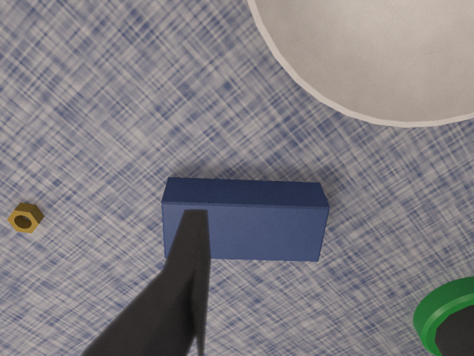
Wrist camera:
left/right + up/down from the gripper's centerline to the surface at <81, 77>
[a] right: 4.9 in, up: 0.4 in
[b] left: 4.9 in, up: 0.4 in

b

Okay so which is closer to the fingers, the surface at <428, 288> or the block?
[a] the surface at <428, 288>
[b] the block

b

How much approach distance remains between the fingertips and the nut?
[a] 5.8 in
[b] 11.3 in
[c] 22.1 in

a

How far away from the fingertips is the surface at <197, 179>?
[a] 3.9 in
[b] 6.7 in

b

how far forward along the gripper's axis is the surface at <81, 77> relative to the finger tips
[a] 11.0 in
[b] 5.8 in

b

teleop check: sideways distance from claw to the nut?
[a] left: 7.4 in
[b] right: 7.4 in

a

